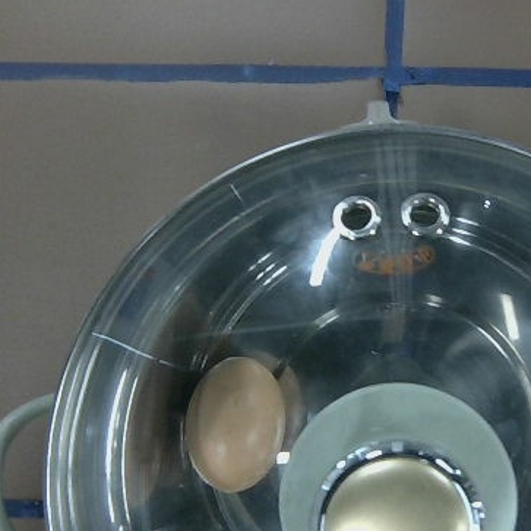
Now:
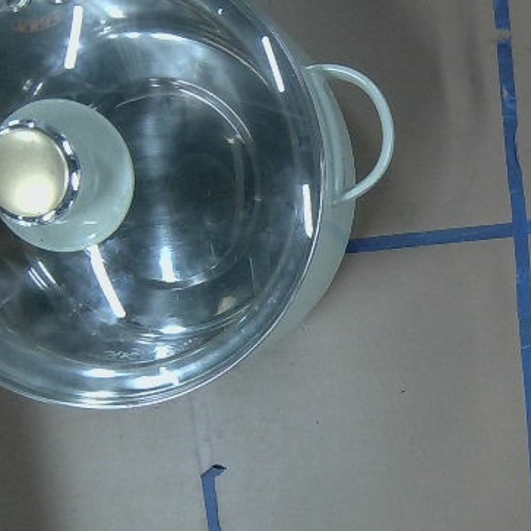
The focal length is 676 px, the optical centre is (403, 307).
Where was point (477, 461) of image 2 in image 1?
out of view
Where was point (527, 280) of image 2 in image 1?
out of view
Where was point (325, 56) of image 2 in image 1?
out of view
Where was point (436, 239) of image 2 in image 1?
out of view
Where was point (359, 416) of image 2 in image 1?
out of view
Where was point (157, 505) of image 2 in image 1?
out of view
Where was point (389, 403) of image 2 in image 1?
out of view
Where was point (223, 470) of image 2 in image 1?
out of view
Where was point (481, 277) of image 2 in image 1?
out of view
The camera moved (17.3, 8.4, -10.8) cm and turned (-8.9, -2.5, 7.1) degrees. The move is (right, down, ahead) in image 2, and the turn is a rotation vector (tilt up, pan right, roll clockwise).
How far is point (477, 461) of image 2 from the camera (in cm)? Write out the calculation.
Same point in image 1: out of view, so can't triangulate
Depth by eye ≈ 49.8 cm
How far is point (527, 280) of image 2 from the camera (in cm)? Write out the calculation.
Same point in image 1: out of view, so can't triangulate
Depth by eye ≈ 47.8 cm
